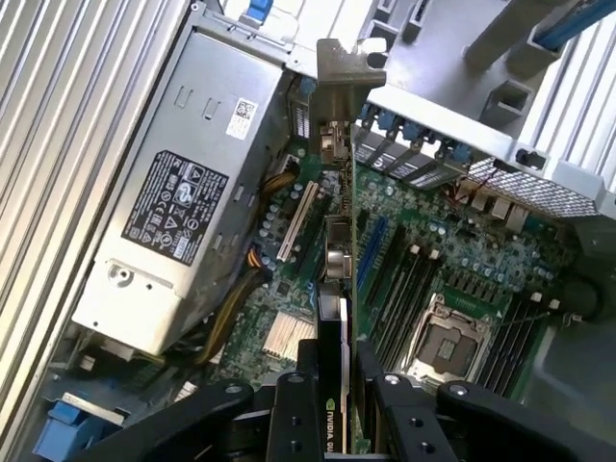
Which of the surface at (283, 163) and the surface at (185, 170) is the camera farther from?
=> the surface at (283, 163)
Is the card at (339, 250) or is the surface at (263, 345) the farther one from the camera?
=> the surface at (263, 345)
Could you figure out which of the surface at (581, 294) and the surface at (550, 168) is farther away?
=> the surface at (581, 294)
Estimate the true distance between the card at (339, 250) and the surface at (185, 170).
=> around 13.4 cm
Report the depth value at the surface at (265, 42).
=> around 24.5 cm
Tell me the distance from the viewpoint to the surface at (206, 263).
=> around 27.0 cm
